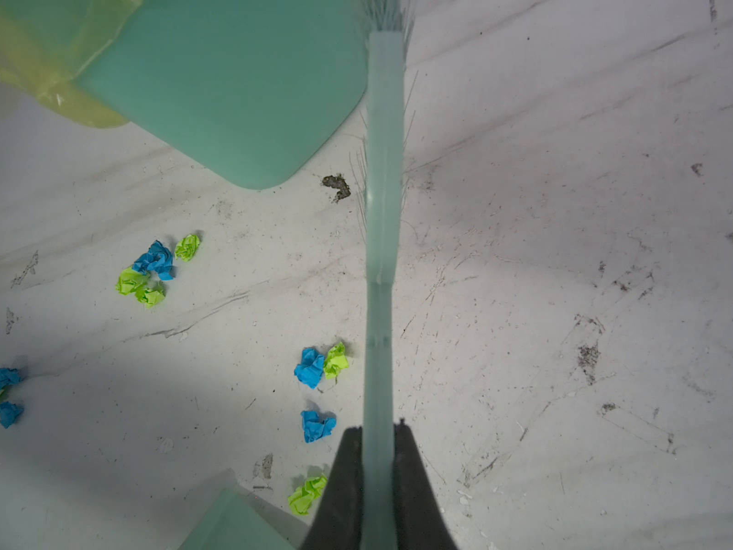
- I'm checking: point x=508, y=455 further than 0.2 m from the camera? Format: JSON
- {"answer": true}
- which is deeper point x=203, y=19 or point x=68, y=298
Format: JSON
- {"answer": "point x=68, y=298"}
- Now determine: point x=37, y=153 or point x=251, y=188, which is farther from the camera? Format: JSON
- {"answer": "point x=37, y=153"}
